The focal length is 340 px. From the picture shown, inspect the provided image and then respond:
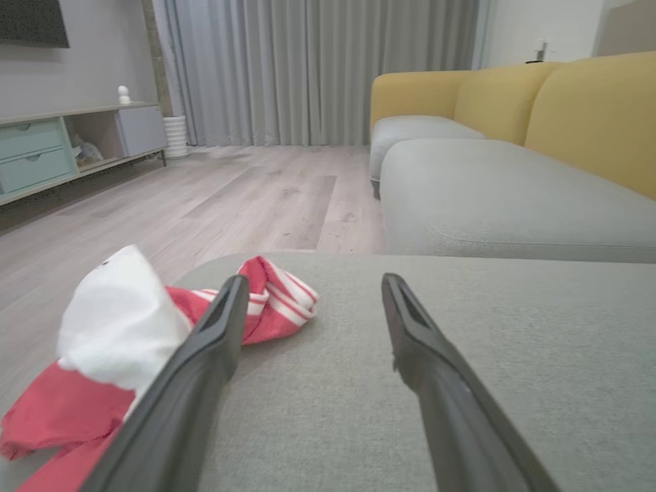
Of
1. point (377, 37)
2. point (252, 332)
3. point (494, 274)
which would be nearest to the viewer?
point (252, 332)

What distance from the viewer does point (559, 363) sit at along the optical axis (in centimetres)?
25.5

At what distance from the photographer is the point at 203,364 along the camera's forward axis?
6.9 centimetres

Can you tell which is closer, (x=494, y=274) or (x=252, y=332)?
(x=252, y=332)

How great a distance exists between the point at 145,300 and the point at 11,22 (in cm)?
254.8

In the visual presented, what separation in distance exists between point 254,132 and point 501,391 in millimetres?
3841

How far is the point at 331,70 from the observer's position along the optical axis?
134.22 inches

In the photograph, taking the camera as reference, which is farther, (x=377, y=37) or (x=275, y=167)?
(x=377, y=37)

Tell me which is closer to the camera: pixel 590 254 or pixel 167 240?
pixel 590 254

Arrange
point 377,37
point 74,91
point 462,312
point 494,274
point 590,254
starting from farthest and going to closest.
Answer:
point 377,37 > point 74,91 > point 590,254 > point 494,274 > point 462,312

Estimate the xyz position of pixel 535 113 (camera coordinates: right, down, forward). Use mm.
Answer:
(867, -557, 1425)

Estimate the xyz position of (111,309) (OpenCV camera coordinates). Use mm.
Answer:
(-126, 37, 187)

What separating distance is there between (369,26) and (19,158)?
3.03 m

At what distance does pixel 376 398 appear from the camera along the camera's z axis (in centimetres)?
23.2

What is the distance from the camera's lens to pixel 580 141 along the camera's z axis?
43.55 inches

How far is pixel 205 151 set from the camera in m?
3.48

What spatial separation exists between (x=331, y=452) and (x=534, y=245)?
1.737 feet

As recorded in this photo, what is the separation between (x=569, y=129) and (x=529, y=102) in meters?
0.38

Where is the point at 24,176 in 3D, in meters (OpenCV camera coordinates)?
(-1.515, -0.351, 1.575)

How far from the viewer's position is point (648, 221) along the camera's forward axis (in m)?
0.61

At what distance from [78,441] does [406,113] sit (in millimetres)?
2986

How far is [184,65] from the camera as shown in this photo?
3477mm

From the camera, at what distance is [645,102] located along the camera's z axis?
0.85m
